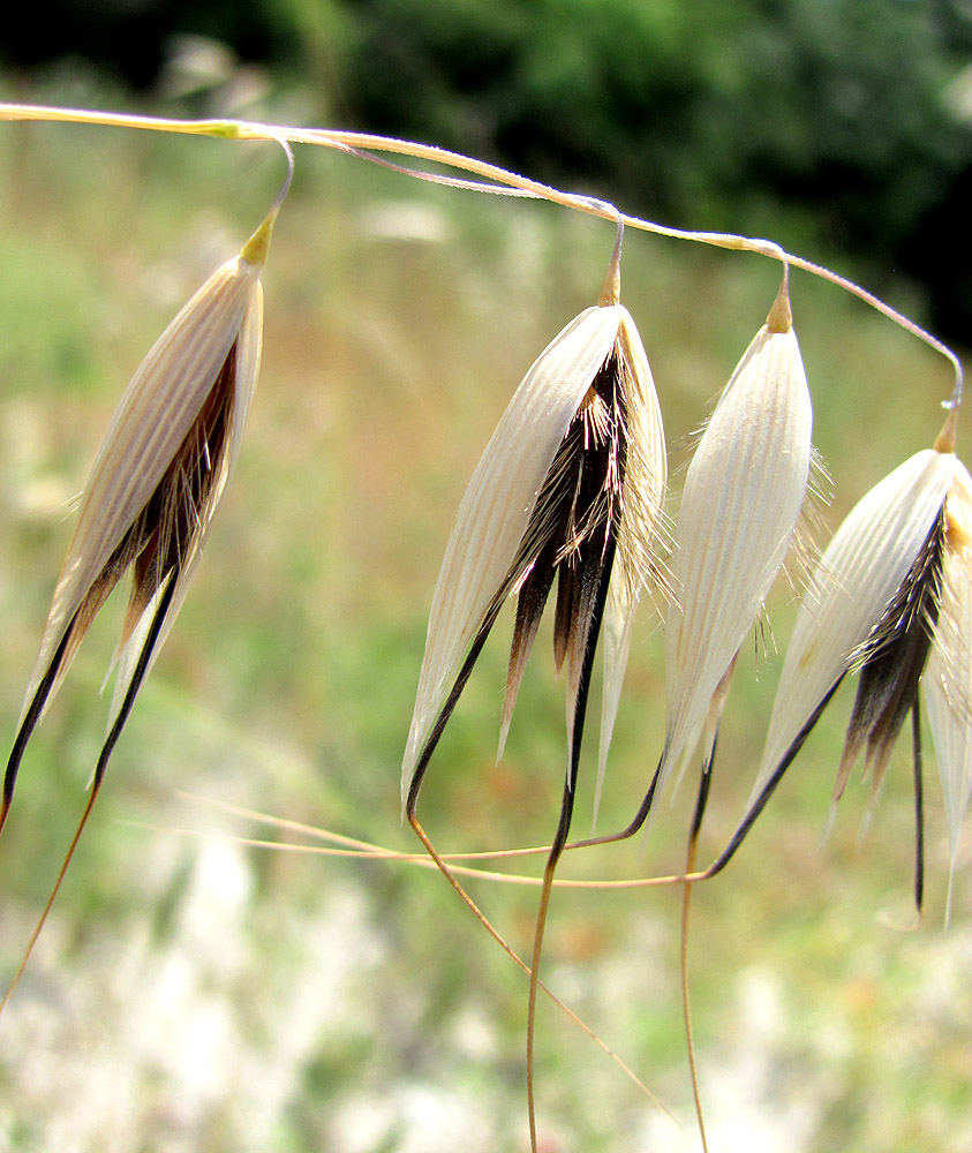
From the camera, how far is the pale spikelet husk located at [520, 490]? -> The depth is 0.059 m.
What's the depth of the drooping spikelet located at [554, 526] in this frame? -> About 0.061 m from the camera.
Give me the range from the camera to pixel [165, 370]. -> Pixel [165, 370] sits about 0.059 m away.
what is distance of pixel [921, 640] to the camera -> The depth is 0.070 m.
